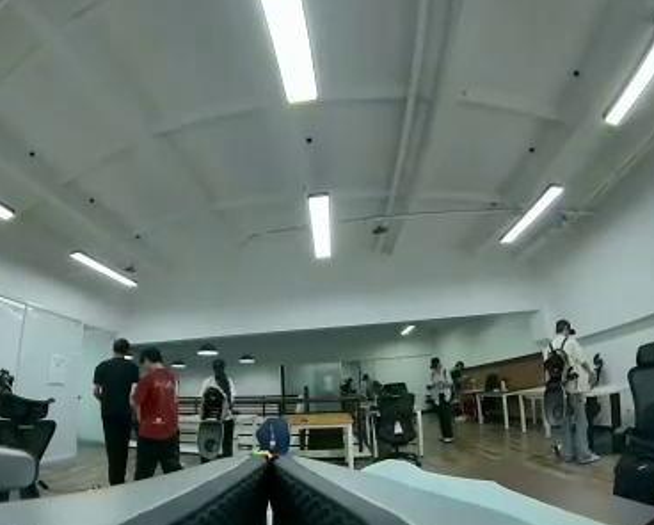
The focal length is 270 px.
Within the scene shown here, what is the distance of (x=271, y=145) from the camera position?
2820 millimetres

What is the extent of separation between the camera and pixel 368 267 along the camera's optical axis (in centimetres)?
466.5

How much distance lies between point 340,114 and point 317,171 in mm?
784

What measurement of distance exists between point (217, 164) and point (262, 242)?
5.822 ft

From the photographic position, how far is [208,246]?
4.38 metres

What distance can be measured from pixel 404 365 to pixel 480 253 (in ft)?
8.64

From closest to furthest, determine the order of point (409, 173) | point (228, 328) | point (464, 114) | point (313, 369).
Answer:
1. point (464, 114)
2. point (409, 173)
3. point (228, 328)
4. point (313, 369)

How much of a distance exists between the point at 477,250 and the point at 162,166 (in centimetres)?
478.2

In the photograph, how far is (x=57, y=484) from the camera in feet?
4.38

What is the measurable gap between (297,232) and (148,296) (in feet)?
10.49

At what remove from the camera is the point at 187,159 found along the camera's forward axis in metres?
2.76

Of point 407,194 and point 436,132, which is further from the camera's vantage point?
point 407,194

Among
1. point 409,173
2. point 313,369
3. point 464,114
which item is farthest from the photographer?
point 313,369

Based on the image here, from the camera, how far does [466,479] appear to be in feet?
2.27

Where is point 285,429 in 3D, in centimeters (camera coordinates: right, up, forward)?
(-40.8, -178.8, 249.0)

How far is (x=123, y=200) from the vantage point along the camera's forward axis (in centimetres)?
304.3

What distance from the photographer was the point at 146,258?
4.07 metres

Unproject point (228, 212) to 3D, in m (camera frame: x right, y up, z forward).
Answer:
(-1.358, 0.740, 3.675)

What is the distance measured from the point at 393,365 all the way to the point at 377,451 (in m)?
2.15

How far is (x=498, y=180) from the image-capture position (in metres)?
3.31

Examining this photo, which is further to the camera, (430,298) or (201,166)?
(430,298)

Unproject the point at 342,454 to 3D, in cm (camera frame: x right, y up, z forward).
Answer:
(33.0, -283.4, 338.6)

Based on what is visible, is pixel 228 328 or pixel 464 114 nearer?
pixel 464 114
